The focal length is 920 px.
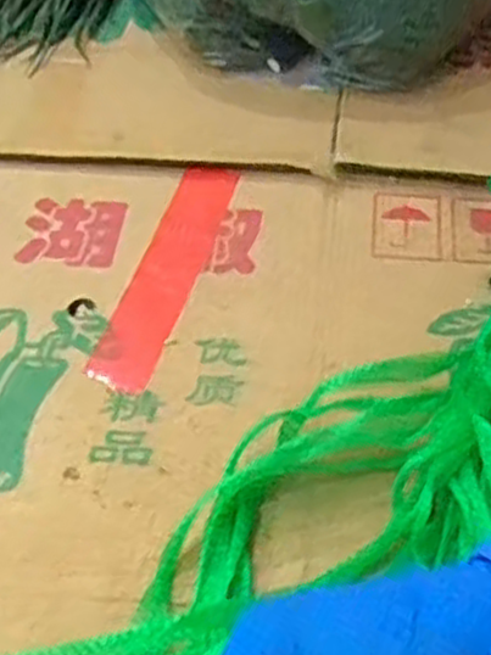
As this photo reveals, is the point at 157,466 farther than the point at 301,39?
No

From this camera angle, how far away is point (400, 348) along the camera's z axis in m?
0.616

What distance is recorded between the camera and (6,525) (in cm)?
54.0

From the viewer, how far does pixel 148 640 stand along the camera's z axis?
0.464 meters

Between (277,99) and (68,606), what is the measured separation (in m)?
0.476

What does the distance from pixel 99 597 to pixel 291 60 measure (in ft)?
1.601

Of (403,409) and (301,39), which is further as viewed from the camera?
(301,39)

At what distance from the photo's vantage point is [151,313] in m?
0.648

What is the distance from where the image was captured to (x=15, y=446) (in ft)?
1.897

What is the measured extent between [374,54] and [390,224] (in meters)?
0.166

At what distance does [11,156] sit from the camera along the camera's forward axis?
29.82 inches

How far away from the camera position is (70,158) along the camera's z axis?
75.3cm

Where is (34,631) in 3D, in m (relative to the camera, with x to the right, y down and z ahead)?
(-0.111, 0.161, 0.488)

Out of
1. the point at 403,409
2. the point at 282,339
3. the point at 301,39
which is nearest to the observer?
the point at 403,409

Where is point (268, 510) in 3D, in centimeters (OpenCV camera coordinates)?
(1.4, 10.6, 52.5)

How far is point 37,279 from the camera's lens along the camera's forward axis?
2.220ft

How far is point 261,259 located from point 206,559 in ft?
0.815

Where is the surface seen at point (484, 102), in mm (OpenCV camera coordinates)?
(206, -193, 792)

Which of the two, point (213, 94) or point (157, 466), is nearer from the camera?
point (157, 466)

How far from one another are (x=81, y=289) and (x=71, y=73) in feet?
0.827

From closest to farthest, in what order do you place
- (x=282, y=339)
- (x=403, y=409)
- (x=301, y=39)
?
(x=403, y=409)
(x=282, y=339)
(x=301, y=39)

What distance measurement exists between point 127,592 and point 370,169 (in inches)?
14.80

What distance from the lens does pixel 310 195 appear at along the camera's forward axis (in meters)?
0.704
